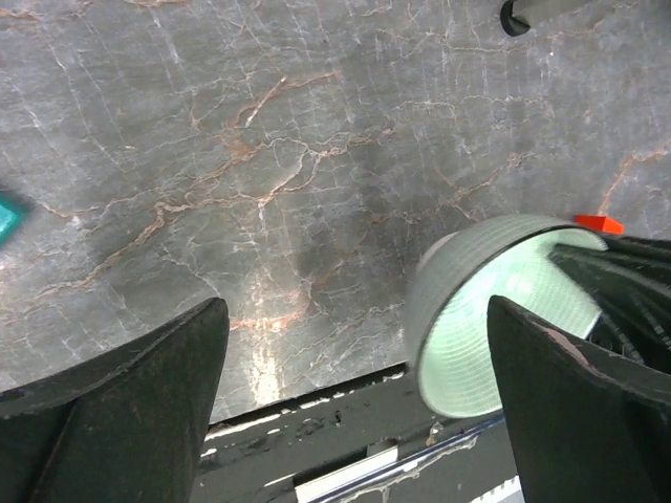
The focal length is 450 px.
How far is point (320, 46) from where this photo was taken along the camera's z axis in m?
0.237

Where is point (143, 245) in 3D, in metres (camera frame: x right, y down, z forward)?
(-0.087, -0.003, 0.211)

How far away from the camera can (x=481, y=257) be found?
17.5cm

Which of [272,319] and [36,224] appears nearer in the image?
[36,224]

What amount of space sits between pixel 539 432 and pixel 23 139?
211 mm

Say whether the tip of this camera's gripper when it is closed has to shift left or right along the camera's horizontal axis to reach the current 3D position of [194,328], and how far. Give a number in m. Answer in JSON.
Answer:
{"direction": "left", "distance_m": 0.044}

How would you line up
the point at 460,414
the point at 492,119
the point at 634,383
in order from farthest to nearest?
the point at 492,119
the point at 460,414
the point at 634,383

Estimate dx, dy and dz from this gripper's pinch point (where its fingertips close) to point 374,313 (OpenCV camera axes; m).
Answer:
(0.017, 0.018, 0.121)

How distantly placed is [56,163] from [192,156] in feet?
0.178

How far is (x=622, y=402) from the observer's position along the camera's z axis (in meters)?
0.070

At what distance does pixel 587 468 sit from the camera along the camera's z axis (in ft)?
0.266

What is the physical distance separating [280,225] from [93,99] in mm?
99

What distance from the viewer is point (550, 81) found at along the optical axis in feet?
1.036

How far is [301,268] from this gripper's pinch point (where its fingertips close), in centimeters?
10.1

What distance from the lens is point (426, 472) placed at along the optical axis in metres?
0.296

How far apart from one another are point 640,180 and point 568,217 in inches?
3.92

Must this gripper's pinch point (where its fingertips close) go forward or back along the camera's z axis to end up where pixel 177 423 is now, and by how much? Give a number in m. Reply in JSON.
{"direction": "back", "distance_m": 0.039}

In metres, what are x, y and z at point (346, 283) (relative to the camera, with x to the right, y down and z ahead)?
(0.007, 0.018, 0.259)

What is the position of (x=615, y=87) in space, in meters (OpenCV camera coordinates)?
(0.226, -0.132, 0.350)

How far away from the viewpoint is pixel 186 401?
0.378 feet

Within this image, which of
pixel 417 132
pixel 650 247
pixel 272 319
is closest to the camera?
pixel 650 247

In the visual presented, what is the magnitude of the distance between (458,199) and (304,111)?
115 mm

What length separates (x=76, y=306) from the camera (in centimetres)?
20.2

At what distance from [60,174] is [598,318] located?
256mm

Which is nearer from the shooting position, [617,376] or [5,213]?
[617,376]

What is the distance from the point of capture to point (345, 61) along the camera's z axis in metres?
0.245

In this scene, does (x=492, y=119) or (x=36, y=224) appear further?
(x=492, y=119)
